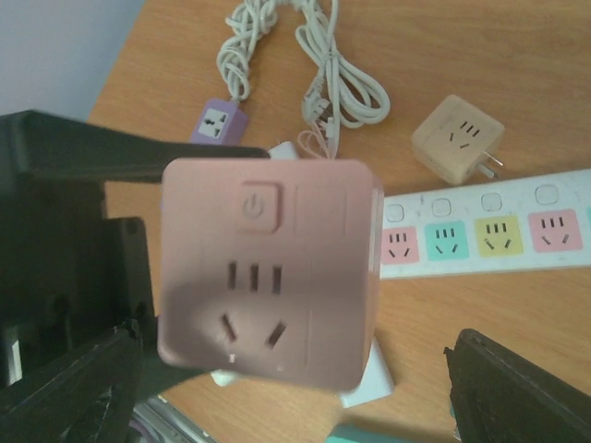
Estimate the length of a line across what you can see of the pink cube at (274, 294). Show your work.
Actual span ≈ 5.5 cm
Edge pixels: (274, 160), (274, 379)
Apparent span = 379 - 160 = 219 px
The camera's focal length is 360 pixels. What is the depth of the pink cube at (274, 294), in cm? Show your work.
Depth = focal length × actual span / apparent span = 360 × 5.5 / 219 = 9.0 cm
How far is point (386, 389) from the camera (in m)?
0.320
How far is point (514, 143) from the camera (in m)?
0.347
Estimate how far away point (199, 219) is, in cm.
9.9
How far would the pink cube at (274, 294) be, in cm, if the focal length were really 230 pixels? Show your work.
Depth = focal length × actual span / apparent span = 230 × 5.5 / 219 = 5.8 cm
